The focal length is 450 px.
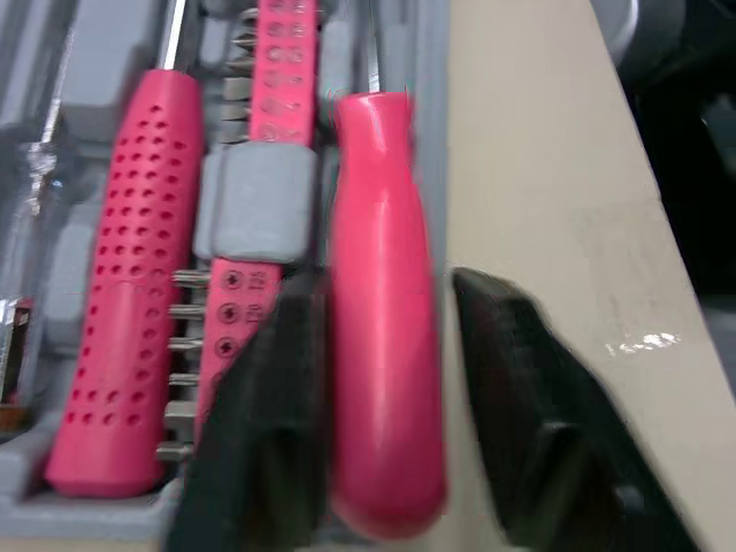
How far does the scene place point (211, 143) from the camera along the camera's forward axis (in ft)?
0.385

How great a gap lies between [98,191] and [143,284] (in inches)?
1.37

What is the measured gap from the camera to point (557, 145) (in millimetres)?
125

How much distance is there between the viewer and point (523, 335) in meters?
0.071

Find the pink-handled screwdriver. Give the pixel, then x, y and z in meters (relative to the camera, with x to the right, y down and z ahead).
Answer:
[385, 378], at (0.003, 0.018, 0.079)

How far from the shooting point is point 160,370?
98mm

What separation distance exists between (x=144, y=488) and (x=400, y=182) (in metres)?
0.083

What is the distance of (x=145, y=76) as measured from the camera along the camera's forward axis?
0.369ft

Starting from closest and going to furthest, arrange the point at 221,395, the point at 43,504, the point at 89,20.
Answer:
the point at 221,395, the point at 43,504, the point at 89,20

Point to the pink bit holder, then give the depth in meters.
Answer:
(271, 136), 0.108 meters

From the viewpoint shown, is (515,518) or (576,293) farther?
(576,293)

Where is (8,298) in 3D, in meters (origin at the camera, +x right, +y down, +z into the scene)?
(-0.085, 0.005, 0.104)

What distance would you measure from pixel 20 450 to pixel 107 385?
2.2cm

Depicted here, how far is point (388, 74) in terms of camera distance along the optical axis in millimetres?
120

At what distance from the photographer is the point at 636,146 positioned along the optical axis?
126mm

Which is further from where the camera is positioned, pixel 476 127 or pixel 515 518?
pixel 476 127

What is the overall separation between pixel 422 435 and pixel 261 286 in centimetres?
4.7

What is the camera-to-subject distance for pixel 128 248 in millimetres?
99

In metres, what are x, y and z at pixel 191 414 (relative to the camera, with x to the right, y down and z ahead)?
(-0.038, 0.030, 0.096)
